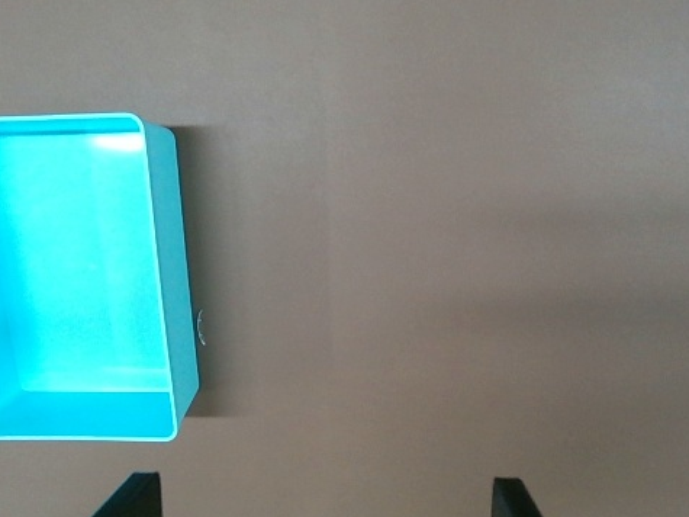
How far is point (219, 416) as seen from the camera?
669 mm

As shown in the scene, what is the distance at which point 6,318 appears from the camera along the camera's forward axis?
66.5 cm

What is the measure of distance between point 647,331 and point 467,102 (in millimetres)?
323

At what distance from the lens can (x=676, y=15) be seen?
0.554 meters

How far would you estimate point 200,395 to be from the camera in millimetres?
665

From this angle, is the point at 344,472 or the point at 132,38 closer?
the point at 132,38

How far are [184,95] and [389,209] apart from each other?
245 millimetres

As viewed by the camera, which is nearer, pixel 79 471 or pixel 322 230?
pixel 322 230

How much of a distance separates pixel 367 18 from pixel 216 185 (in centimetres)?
23.1

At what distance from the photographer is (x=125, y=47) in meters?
0.598

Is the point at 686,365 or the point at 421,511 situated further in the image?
the point at 421,511

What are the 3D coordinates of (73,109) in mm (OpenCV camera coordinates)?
(-288, -157, 615)

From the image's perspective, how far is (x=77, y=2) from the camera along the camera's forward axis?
593 mm

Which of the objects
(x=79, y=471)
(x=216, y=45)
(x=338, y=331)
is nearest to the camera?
(x=216, y=45)

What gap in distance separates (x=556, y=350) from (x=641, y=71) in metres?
0.304

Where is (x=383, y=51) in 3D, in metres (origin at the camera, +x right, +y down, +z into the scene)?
(0.040, -0.208, 0.580)

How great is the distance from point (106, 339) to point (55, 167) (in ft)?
0.655

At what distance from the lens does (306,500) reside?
0.682 meters

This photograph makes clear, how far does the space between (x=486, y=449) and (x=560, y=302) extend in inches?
7.72

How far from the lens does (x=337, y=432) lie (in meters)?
0.662

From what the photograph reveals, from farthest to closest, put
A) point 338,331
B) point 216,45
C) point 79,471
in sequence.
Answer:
point 79,471, point 338,331, point 216,45

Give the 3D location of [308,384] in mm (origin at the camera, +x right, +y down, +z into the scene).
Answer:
(-42, 147, 653)

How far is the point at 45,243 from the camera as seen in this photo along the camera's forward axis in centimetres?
64.6
